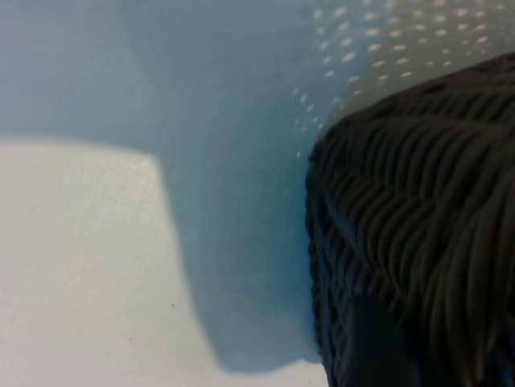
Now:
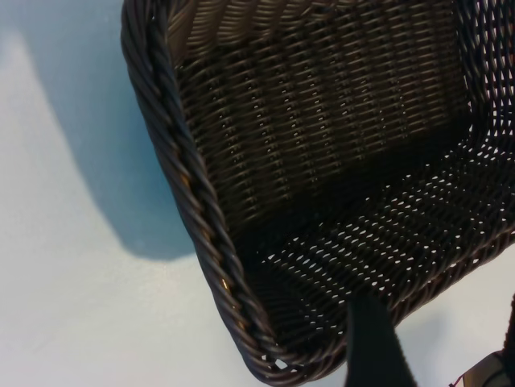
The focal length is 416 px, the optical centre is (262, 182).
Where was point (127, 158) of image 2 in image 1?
[238, 292]
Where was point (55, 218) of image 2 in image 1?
[132, 375]
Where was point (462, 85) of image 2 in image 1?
out of view
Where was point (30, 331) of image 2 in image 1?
out of view
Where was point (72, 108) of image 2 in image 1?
[184, 242]
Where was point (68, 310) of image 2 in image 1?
out of view
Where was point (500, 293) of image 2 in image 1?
out of view
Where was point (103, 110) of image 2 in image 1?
[225, 238]
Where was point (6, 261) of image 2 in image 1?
out of view
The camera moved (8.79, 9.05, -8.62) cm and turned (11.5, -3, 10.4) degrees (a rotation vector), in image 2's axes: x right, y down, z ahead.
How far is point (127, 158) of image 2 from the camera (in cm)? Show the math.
In image 1: (238, 292)
Lens distortion: small
Without the rotation = (238, 292) rotated by (-11.5, 3, -10.4) degrees = (289, 388)
Shift in y = 388 - 158 = 230 px
Pixels from centre = 388 - 182 = 206 px
Depth = (focal length * move down - pixels from centre * move ahead) / shift = (416 * 9.05 - 206 * (-8.62)) / 230 = (3764.8 - (-1775.72)) / 230 = 5540.52 / 230 = 24.1 cm
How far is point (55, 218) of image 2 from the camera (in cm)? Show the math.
In image 1: (132, 375)
Lens distortion: small
Without the rotation = (132, 375) rotated by (-11.5, 3, -10.4) degrees = (189, 507)
Shift in y = 507 - 218 = 289 px
Pixels from centre = 507 - 182 = 325 px
Depth = (focal length * move down - pixels from centre * move ahead) / shift = (416 * 9.05 - 325 * (-8.62)) / 289 = (3764.8 - (-2801.5)) / 289 = 6566.3 / 289 = 22.7 cm
